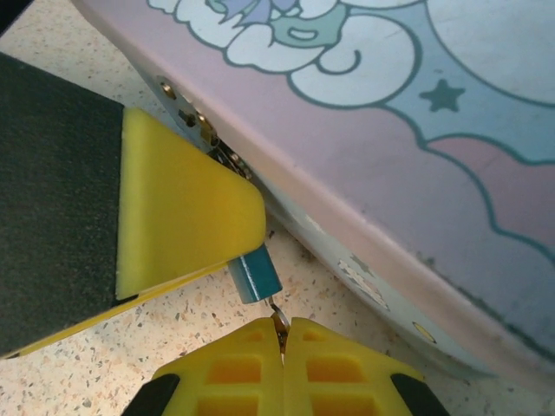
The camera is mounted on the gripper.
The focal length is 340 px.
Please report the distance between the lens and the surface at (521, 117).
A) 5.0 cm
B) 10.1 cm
A) 5.0 cm
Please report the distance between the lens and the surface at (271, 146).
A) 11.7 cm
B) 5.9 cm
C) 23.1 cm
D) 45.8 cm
B) 5.9 cm
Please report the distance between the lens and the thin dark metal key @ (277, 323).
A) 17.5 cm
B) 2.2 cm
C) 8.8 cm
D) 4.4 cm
C) 8.8 cm
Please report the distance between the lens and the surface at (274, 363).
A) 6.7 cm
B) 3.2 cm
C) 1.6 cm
A) 6.7 cm
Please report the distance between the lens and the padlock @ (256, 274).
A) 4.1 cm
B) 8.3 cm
B) 8.3 cm
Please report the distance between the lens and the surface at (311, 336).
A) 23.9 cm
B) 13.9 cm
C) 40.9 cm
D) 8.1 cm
D) 8.1 cm
